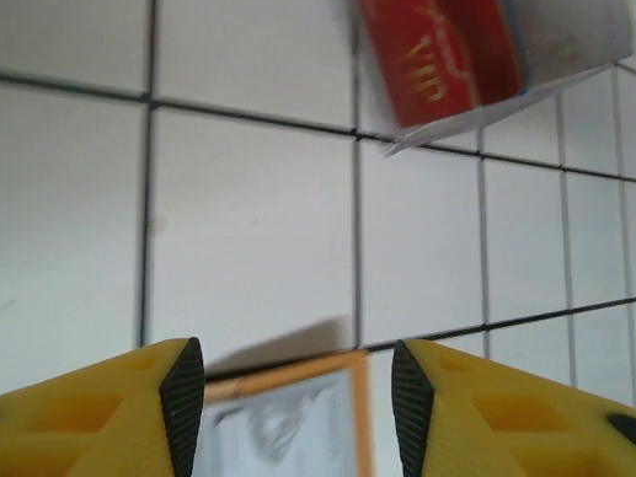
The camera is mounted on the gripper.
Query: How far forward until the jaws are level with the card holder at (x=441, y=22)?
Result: 6.1 in.
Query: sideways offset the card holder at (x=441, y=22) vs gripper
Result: 2.5 in to the right.
